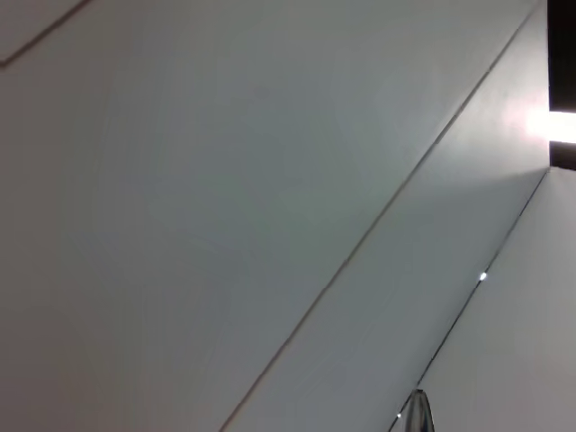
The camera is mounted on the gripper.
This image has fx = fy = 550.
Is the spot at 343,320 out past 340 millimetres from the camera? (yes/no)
Yes
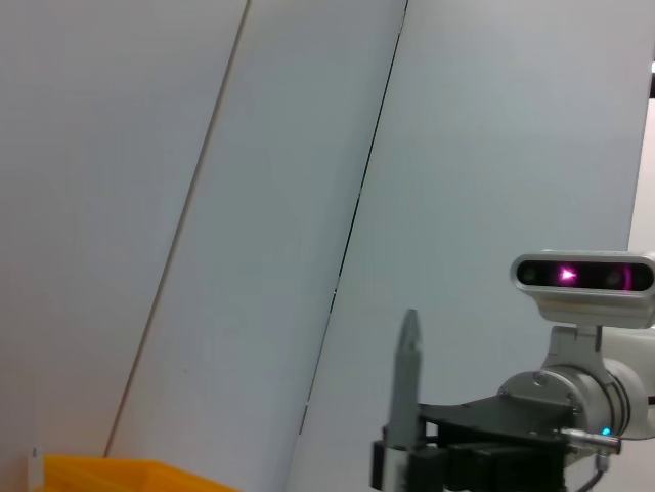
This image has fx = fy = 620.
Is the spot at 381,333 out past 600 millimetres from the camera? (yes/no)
Yes
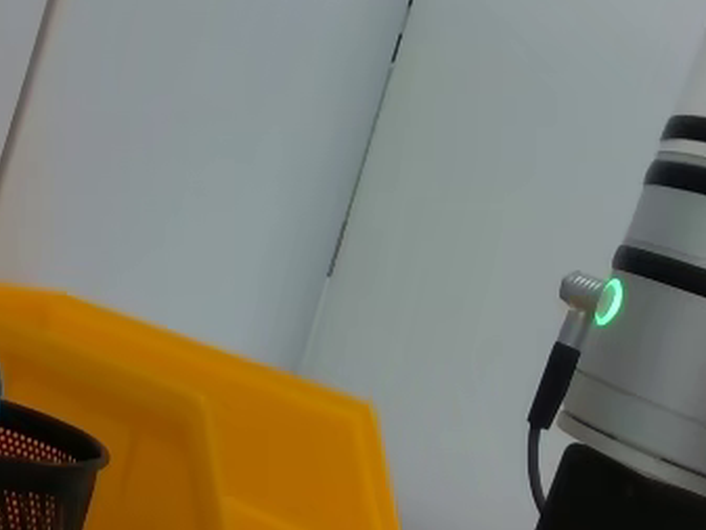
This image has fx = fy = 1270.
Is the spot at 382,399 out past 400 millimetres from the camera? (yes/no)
Yes
